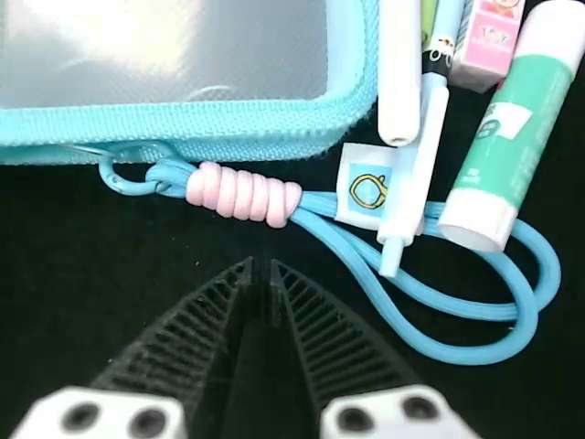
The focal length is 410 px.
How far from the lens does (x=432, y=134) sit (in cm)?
12.6

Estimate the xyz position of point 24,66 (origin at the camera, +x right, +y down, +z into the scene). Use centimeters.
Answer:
(-9.2, -5.2, 14.6)

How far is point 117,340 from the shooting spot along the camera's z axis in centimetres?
13.9

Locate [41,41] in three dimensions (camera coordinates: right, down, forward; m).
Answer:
(-0.086, -0.060, 0.146)

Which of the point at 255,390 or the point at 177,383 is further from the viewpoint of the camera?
the point at 255,390

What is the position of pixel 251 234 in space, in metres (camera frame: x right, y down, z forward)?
(-0.012, 0.007, 0.141)

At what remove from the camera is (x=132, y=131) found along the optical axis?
122 mm

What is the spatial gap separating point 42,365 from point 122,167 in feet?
0.23

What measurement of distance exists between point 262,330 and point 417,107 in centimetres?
8.4

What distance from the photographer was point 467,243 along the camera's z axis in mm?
131

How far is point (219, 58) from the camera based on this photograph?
14.5cm

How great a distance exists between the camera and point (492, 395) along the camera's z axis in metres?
0.14

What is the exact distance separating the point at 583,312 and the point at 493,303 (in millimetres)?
31

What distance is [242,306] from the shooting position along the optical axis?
0.11 metres

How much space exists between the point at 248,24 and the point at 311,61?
26mm

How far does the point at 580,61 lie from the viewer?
5.88 inches

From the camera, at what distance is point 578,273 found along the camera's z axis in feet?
0.47

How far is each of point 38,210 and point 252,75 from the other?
0.09 meters

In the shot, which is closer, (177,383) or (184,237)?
(177,383)

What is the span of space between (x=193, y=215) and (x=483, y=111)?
0.11 metres
